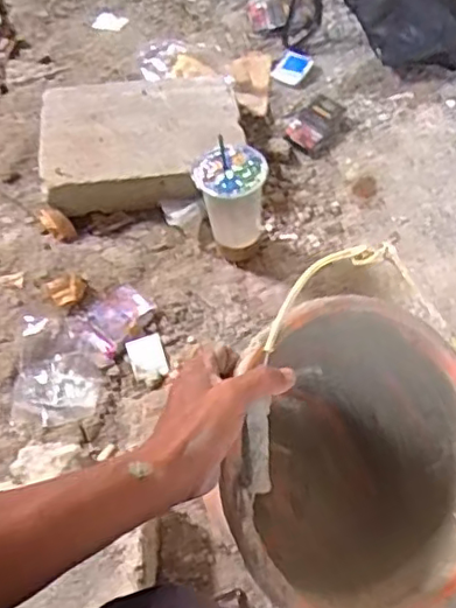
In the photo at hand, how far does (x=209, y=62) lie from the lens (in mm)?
1050

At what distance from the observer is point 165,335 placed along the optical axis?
880 mm

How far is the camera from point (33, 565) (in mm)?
430

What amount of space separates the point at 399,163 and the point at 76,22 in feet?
1.892

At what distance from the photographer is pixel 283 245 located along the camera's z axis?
938 mm

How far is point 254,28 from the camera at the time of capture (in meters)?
1.142

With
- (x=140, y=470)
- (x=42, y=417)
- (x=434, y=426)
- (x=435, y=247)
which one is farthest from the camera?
(x=435, y=247)

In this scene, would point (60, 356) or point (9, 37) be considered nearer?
point (60, 356)

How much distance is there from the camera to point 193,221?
0.935 metres

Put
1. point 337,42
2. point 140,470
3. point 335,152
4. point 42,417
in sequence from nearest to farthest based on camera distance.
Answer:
point 140,470, point 42,417, point 335,152, point 337,42

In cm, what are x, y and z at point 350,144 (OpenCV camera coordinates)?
(18.3, -23.8, 101.0)

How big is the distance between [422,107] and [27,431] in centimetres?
72.6

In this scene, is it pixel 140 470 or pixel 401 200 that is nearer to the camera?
pixel 140 470

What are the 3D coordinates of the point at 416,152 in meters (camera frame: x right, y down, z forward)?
(0.275, -0.221, 0.984)

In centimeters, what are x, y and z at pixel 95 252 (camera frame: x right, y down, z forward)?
(-17.8, -6.9, 92.3)

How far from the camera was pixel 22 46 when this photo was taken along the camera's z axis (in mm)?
1084

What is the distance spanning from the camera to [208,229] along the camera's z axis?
929 millimetres

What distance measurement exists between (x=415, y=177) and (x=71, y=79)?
54.4 cm

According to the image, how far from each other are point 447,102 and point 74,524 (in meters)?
0.842

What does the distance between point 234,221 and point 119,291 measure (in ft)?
0.582

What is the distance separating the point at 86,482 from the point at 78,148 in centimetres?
57.5

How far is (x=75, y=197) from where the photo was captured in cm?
92.0

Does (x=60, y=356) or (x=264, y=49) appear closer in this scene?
(x=60, y=356)
